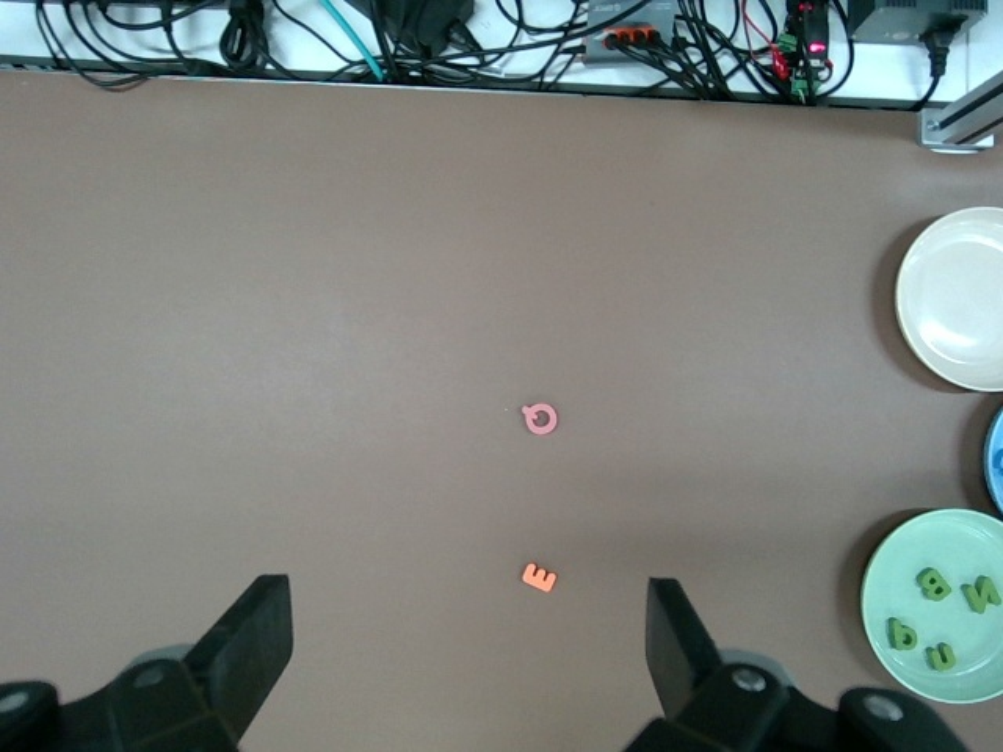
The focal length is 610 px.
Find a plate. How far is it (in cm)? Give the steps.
Location: (948, 290)
Edges: (949, 215), (949, 379)
Size in the image = 379 - 215 = 164 px
Real size ≈ 17.9 cm
Depth = focal length × real size / size in the image = 610 × 17.9 / 164 = 66.6 cm
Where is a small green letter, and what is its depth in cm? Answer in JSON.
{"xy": [931, 580], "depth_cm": 64.3}
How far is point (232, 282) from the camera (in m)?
0.65
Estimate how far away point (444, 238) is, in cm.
66.0
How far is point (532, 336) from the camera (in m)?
0.66
